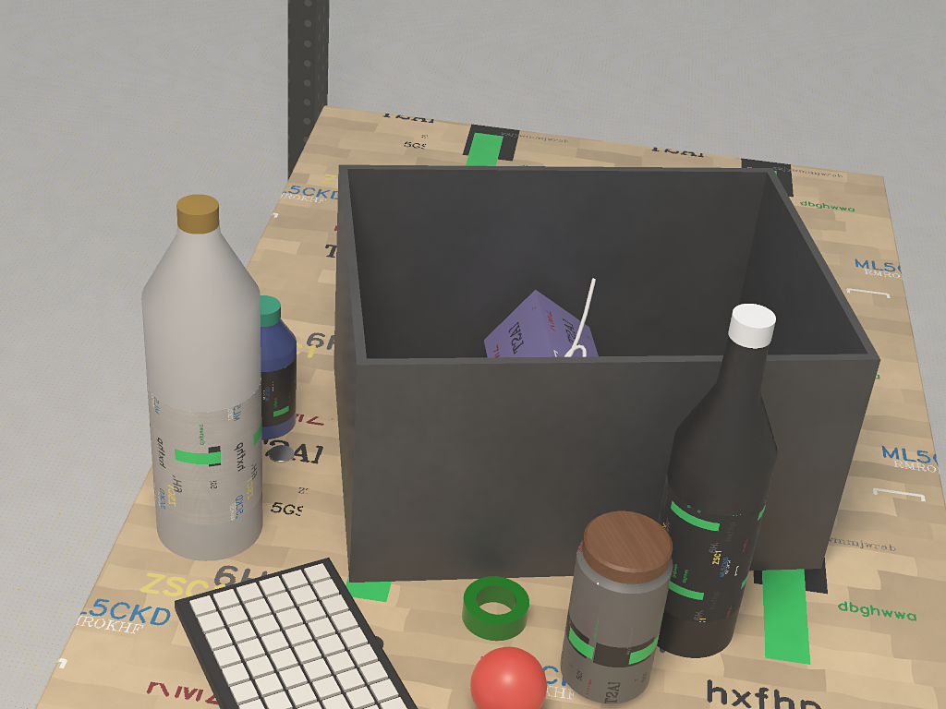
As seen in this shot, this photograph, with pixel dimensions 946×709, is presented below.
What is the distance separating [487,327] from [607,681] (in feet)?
1.431

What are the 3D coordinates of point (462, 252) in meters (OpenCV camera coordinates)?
(-0.010, -0.095, 1.399)

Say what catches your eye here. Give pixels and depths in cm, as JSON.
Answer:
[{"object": "ball", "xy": [508, 680], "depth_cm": 108.5}]

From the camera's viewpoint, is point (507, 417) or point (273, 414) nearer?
point (507, 417)

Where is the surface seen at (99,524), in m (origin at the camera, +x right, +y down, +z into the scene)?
(-0.633, 0.289, 2.555)

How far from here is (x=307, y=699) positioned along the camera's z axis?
3.616 ft

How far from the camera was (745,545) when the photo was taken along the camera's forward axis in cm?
112.6

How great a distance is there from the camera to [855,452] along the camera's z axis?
1.413 meters

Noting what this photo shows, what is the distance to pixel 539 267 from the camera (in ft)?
4.654

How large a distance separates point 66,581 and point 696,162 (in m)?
1.256

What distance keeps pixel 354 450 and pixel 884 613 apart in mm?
462

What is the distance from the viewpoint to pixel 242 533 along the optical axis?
1.234 m

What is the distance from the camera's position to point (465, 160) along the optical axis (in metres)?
1.822

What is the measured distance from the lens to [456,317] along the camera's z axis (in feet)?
4.729

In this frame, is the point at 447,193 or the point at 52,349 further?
the point at 52,349

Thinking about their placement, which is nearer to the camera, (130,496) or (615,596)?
(615,596)

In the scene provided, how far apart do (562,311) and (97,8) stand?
320.4 cm

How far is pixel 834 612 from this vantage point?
123.9 cm
